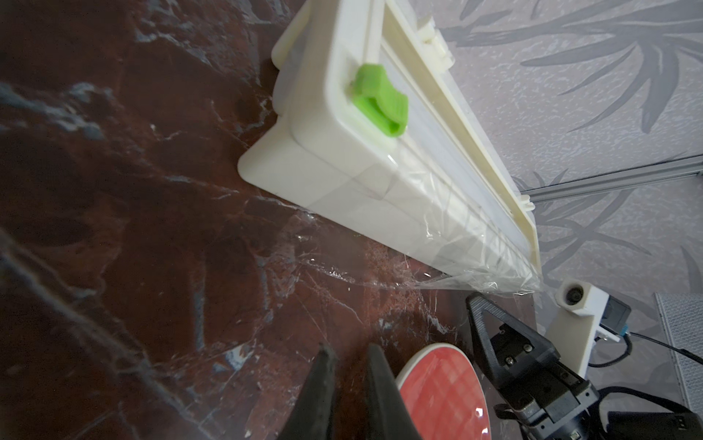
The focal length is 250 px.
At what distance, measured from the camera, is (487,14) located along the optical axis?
1.112 ft

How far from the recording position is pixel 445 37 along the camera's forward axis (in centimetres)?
36.9

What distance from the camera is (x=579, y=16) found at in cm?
33.4

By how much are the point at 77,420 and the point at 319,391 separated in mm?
79

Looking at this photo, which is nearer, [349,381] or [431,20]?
[431,20]

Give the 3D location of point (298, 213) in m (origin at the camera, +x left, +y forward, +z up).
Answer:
(0.031, 0.150, 0.003)

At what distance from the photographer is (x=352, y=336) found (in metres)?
0.166

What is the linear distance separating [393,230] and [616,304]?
0.260m

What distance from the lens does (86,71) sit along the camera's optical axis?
0.092m

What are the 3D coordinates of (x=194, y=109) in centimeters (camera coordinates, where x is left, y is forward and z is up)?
(7.3, 11.6, 4.8)

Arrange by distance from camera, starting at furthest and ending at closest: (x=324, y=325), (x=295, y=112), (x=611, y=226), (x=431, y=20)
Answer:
(x=611, y=226) > (x=324, y=325) > (x=431, y=20) > (x=295, y=112)

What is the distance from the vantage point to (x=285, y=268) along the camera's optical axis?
138 mm

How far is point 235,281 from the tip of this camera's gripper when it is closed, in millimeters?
64

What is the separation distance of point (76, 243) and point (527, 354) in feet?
1.069

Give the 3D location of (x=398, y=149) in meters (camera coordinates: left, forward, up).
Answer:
(-0.018, 0.090, 0.024)

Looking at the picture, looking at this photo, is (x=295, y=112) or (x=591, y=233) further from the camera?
(x=591, y=233)

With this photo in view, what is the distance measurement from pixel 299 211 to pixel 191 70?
83 millimetres

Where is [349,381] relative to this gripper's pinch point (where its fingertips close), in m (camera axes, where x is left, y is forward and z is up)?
(0.000, 0.064, -0.048)

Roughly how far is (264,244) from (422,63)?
0.122m

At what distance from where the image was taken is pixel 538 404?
21.5 centimetres

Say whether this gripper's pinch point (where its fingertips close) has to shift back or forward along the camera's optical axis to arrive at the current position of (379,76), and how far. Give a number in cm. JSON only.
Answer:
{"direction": "back", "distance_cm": 2.2}

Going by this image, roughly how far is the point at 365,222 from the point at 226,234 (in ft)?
0.255

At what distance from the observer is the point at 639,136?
20.42 inches

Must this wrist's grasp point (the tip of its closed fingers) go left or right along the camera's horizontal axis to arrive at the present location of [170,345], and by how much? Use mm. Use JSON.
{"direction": "left", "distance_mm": 71}

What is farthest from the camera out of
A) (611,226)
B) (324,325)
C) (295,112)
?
(611,226)

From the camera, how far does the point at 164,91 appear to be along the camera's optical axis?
10.9cm
